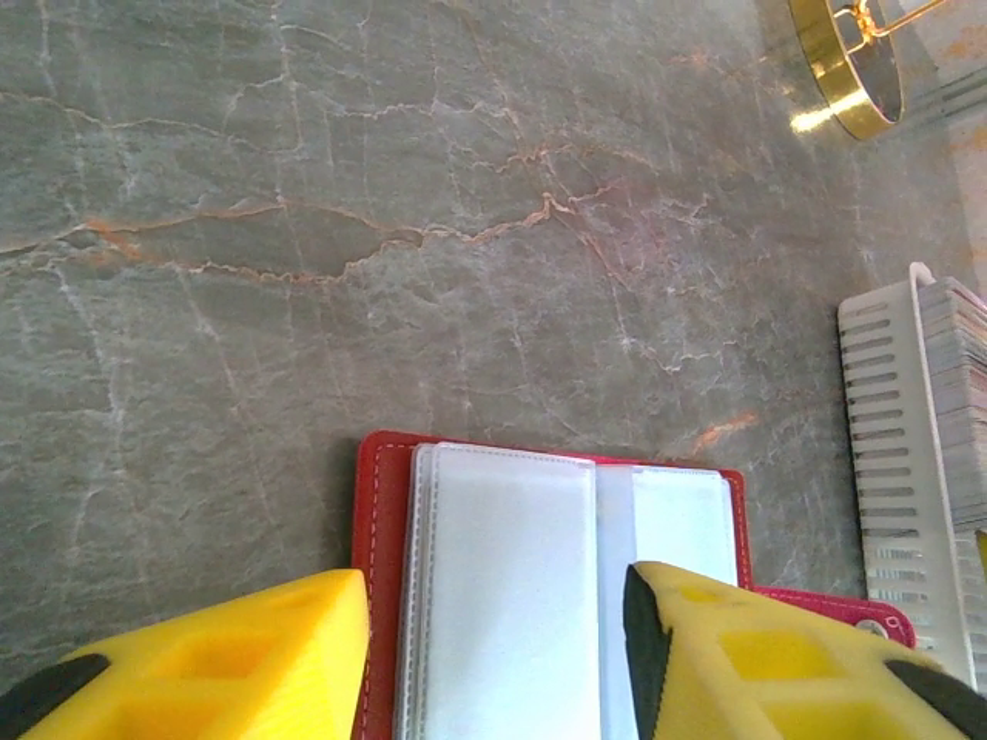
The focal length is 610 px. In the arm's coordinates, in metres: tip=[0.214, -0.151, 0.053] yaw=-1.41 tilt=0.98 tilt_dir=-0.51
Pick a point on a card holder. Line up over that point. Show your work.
Card holder: at (498, 662)
Spot straight below the gripper: (370, 582)
Offset right in the image ≈ 0.030 m
Offset up in the image ≈ -0.018 m
Image right, in the arm's axes = (cos(yaw), sin(yaw)) = (cos(-1.41), sin(-1.41)) = (0.160, -0.987)
Image up, in the arm's axes = (-sin(yaw), cos(yaw)) = (0.987, 0.160)
Move = offset right · image right + offset up · image up = 0.030 · (0.160, -0.987) + (-0.018) · (0.987, 0.160) = (-0.013, -0.032) m
New position = tip + move = (0.214, -0.151) + (-0.013, -0.032) = (0.201, -0.183) m
Distance to move = √((-0.013)² + (-0.032)²) = 0.035 m
Lined up to begin with (within 0.02 m)? 0.035 ≥ 0.02, so no
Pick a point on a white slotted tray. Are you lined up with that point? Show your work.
White slotted tray: at (906, 523)
Spot straight below the gripper: (370, 582)
Offset right in the image ≈ 0.277 m
Offset up in the image ≈ 0.011 m
Image right, in the arm's axes = (cos(yaw), sin(yaw)) = (cos(-1.41), sin(-1.41)) = (0.160, -0.987)
Image up, in the arm's axes = (-sin(yaw), cos(yaw)) = (0.987, 0.160)
Move = offset right · image right + offset up · image up = 0.277 · (0.160, -0.987) + 0.011 · (0.987, 0.160) = (0.055, -0.272) m
New position = tip + move = (0.214, -0.151) + (0.055, -0.272) = (0.269, -0.423) m
Distance to move = √(0.055² + (-0.272)²) = 0.278 m
Lined up (within 0.02 m)? 0.278 ≥ 0.02, so no
